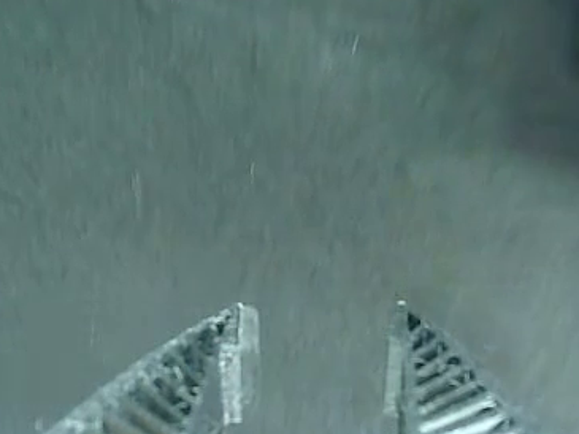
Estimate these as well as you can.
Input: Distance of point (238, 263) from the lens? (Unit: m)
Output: Around 0.266 m.
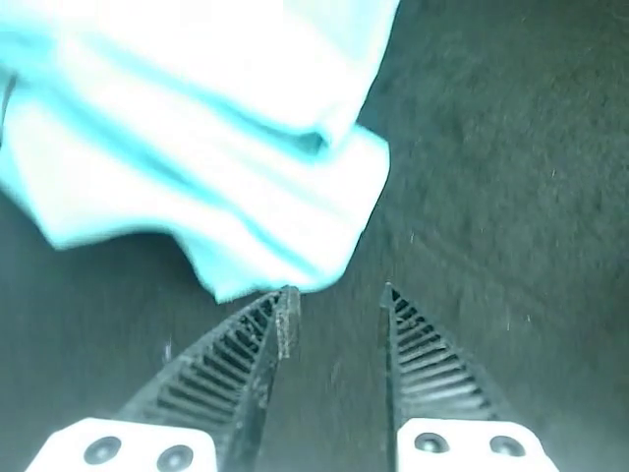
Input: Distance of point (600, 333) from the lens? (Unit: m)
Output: Around 0.203 m.
